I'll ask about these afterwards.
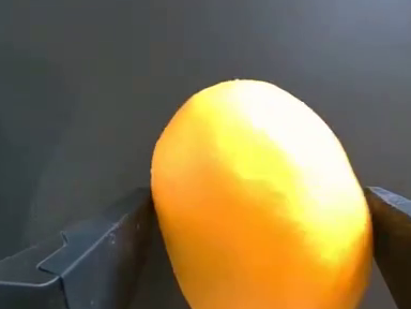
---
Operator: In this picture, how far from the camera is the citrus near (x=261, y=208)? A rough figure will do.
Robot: 3 inches
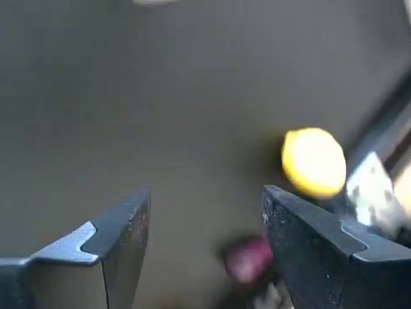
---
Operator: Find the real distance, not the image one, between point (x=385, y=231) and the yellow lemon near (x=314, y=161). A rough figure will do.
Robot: 4 inches
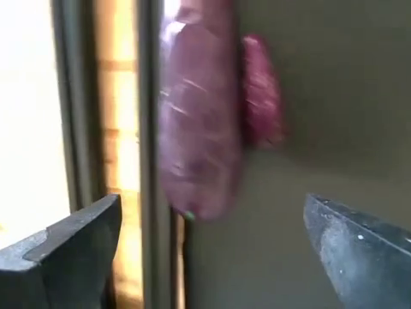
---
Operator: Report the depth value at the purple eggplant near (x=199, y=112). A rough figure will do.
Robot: 5 inches
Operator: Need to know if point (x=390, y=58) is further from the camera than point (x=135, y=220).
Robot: No
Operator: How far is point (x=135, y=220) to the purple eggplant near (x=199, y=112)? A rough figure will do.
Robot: 4 inches
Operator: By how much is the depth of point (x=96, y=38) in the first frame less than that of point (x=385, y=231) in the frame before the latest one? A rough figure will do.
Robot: 5 inches
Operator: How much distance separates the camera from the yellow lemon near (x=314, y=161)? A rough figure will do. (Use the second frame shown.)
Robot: 10 inches
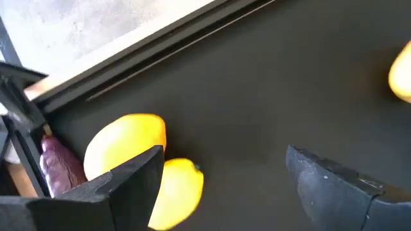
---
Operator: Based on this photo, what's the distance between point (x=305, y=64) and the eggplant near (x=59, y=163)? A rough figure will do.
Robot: 10 inches
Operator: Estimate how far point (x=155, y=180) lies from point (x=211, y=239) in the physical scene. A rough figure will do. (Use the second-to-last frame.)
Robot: 2 inches
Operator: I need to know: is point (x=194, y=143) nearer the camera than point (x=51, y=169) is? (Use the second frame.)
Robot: No
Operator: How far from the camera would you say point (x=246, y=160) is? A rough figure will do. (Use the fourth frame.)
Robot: 8 inches
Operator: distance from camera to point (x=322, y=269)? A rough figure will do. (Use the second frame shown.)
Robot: 3 inches
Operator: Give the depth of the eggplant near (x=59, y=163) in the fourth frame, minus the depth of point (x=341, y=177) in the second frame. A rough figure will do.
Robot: -3 inches
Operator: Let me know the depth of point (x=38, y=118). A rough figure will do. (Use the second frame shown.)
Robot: 7 inches
